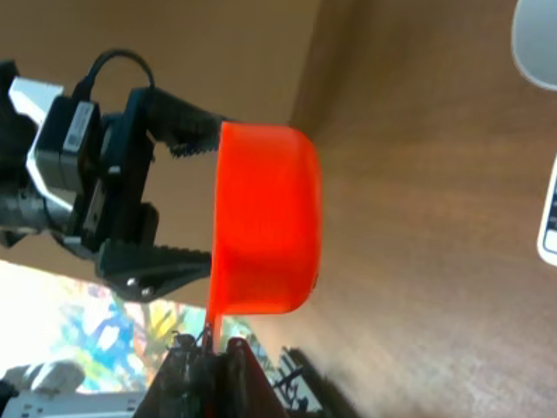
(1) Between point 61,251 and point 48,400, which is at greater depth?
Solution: point 61,251
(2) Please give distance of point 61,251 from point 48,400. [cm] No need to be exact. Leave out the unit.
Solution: 56
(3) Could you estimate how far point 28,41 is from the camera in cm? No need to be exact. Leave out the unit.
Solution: 87
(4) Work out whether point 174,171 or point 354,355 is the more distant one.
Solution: point 174,171
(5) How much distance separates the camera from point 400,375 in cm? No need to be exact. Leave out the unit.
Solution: 46
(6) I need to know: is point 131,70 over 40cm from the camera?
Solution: yes
